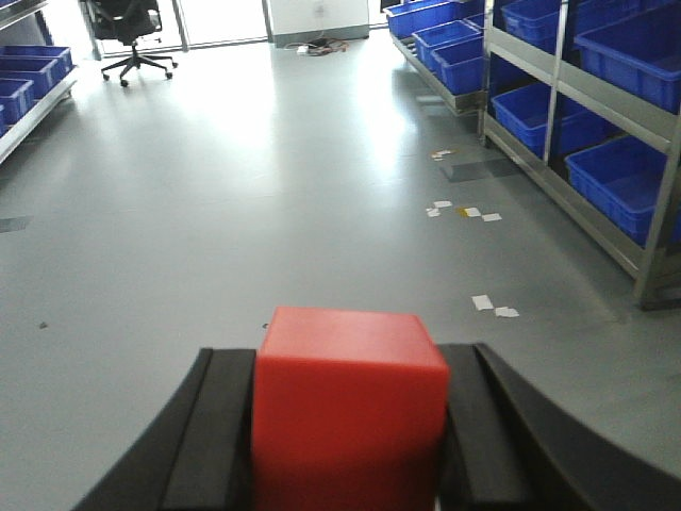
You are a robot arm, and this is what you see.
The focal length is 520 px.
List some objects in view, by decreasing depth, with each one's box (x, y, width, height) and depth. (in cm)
blue plastic bin: [0, 45, 73, 33]; 358.2 cm
blue plastic bin: [414, 20, 67, 50]; 323.0 cm
blue plastic bin: [0, 57, 56, 42]; 319.1 cm
blue plastic bin: [433, 36, 94, 59]; 256.6 cm
blue plastic bin: [492, 83, 125, 75]; 234.8 cm
blue plastic bin: [566, 136, 99, 110]; 184.7 cm
blue plastic bin: [576, 2, 105, 111]; 167.3 cm
white paper piece: [471, 295, 24, 16]; 163.4 cm
white paper piece: [495, 307, 24, 11]; 158.8 cm
metal shelf rack: [480, 0, 201, 310]; 147.0 cm

